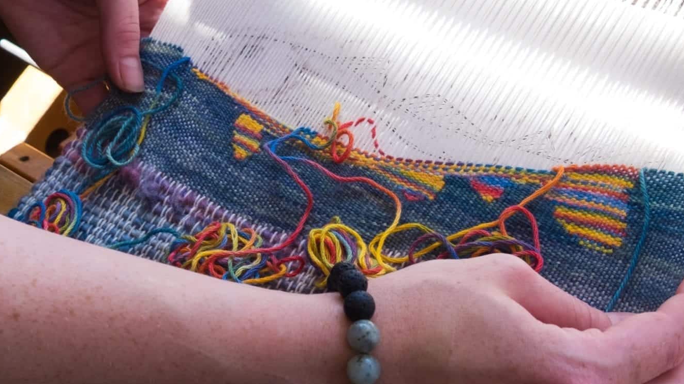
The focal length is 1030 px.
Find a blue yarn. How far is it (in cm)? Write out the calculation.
Position in the image: (637, 243)
Edges: (609, 311), (644, 168)
Apparent span = √((644 - 609)² + (311 - 168)²) = 147 px
Actual span ≈ 5.7 cm
Depth = focal length × actual span / apparent span = 1030 × 5.7 / 147 = 39.9 cm
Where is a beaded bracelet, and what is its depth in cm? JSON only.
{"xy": [357, 365], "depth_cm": 35.1}
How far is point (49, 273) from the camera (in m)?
0.337
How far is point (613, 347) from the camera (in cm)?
35.3
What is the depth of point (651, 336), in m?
0.361
